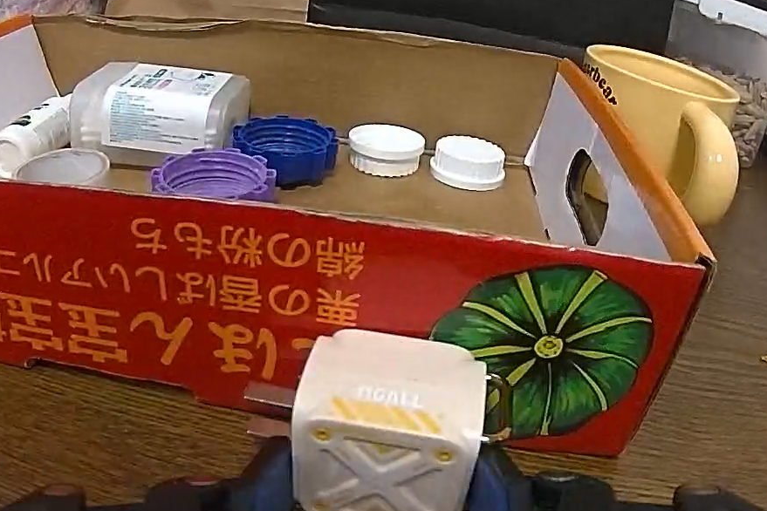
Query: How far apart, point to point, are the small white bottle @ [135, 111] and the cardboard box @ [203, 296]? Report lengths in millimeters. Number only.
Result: 170
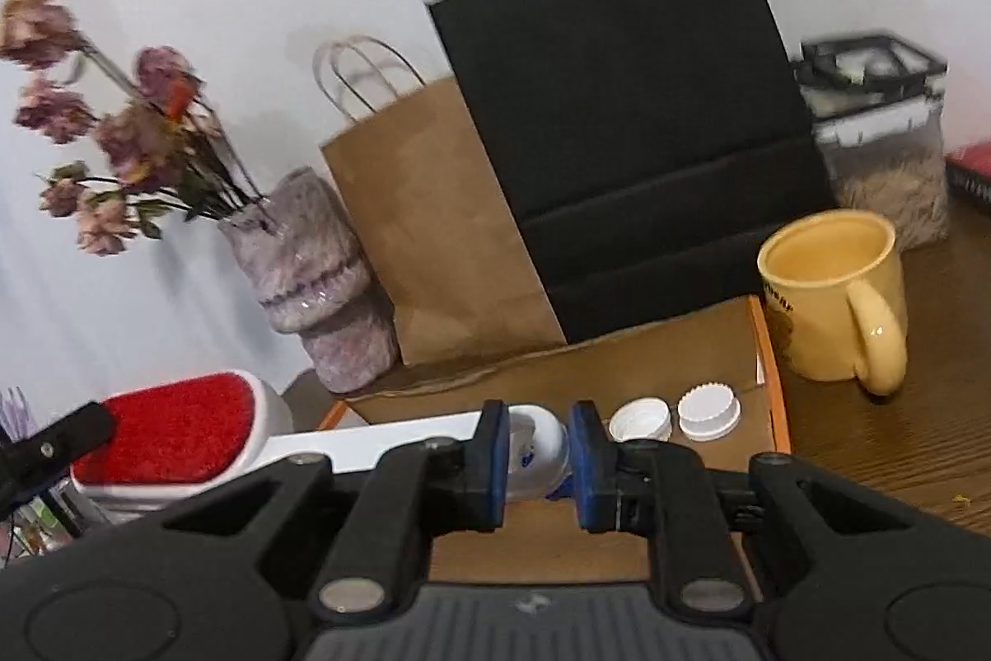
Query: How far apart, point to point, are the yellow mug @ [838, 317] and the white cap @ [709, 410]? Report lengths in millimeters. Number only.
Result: 99
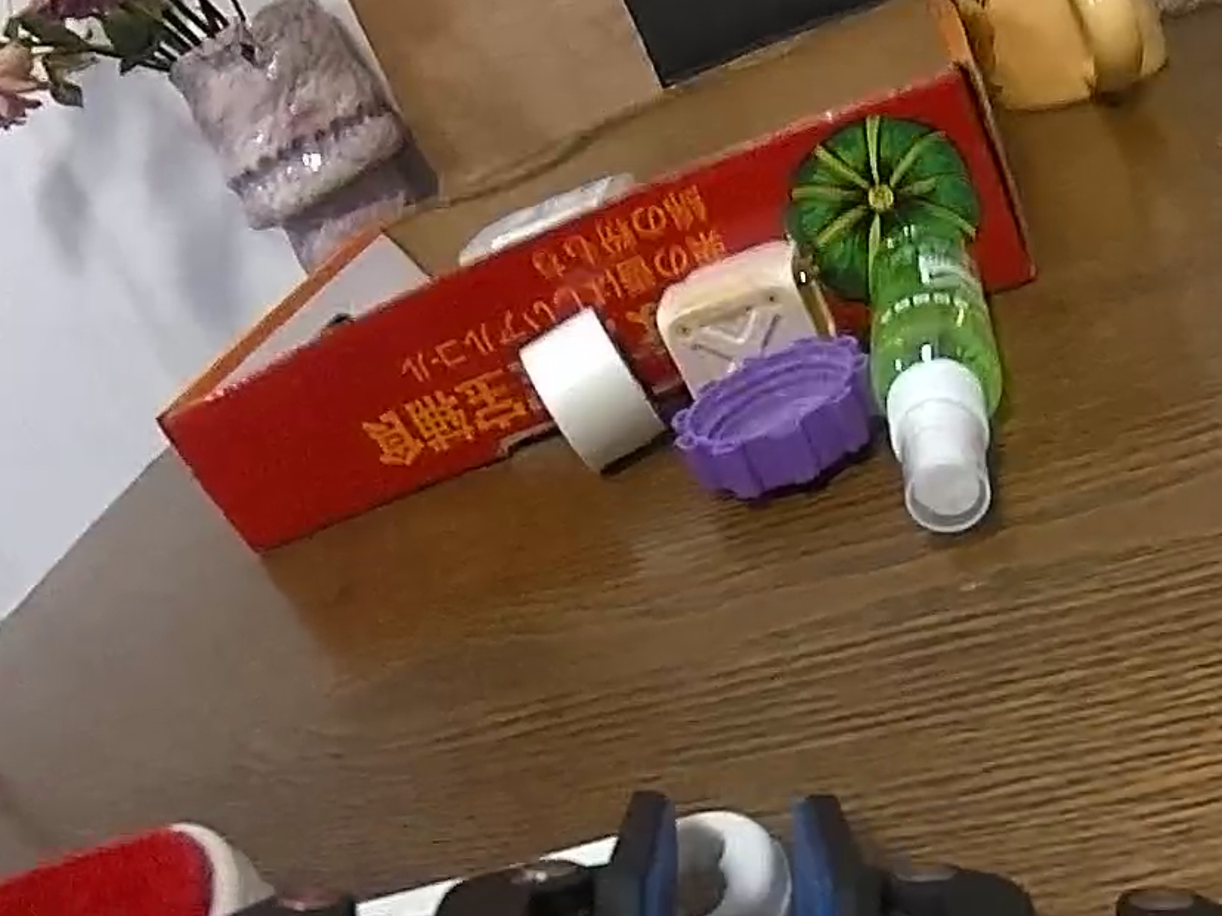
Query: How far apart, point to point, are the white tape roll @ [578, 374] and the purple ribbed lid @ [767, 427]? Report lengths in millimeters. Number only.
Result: 70
